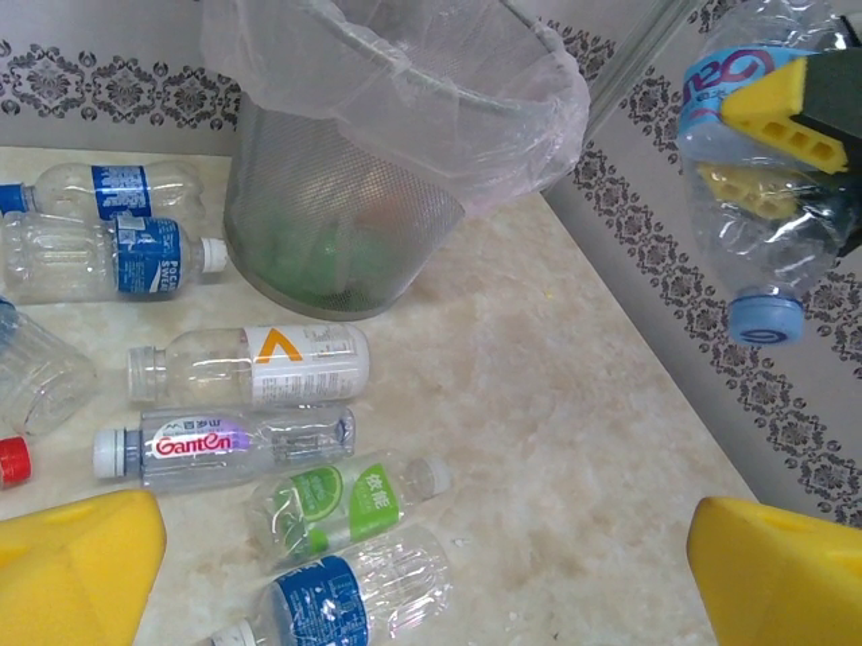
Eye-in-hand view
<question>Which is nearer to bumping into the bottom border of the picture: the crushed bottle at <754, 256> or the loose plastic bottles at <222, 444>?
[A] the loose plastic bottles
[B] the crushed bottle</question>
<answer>[A] the loose plastic bottles</answer>
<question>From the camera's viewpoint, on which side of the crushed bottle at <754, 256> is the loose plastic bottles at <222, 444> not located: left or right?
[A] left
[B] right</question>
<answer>[B] right</answer>
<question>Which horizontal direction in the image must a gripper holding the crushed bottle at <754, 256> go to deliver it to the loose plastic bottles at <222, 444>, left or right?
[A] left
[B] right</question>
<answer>[A] left</answer>
